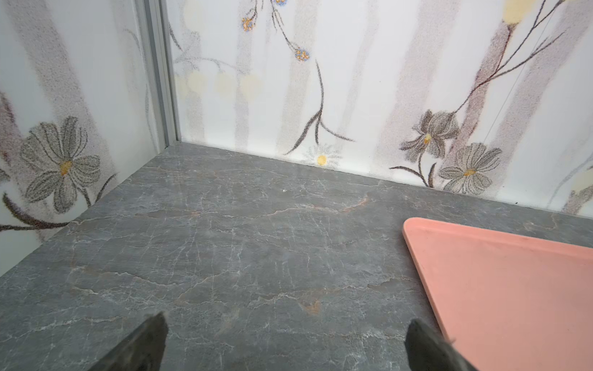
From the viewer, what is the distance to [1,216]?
23.2 cm

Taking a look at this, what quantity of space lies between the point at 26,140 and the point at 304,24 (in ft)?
1.29

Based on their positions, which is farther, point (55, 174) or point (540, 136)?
point (540, 136)

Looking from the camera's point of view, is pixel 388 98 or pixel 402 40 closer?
pixel 402 40

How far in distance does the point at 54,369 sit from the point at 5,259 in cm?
16.1

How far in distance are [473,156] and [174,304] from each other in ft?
1.77

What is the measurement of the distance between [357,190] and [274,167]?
0.15 m

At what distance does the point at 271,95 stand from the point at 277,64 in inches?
1.99

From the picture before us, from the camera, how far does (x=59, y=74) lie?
272mm

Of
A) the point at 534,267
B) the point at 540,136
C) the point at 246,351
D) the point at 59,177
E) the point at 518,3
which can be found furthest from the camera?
the point at 540,136

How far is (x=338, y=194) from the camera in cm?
39.4

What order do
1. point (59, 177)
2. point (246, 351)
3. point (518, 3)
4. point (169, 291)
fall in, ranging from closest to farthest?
point (246, 351) < point (169, 291) < point (59, 177) < point (518, 3)

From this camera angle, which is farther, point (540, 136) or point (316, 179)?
point (540, 136)

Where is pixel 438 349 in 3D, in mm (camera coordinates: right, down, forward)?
(44, 48, 76)

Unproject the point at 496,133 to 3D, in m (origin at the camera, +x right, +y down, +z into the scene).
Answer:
(0.359, -0.087, 0.454)

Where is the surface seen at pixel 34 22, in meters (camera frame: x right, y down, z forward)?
(-0.272, -0.157, 0.240)

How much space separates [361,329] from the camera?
0.719 feet

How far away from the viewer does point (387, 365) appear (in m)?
0.20

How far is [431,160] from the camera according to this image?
0.48 meters

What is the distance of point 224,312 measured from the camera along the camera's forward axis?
0.21 meters

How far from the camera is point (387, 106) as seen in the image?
44.7 cm

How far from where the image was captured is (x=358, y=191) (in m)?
0.41
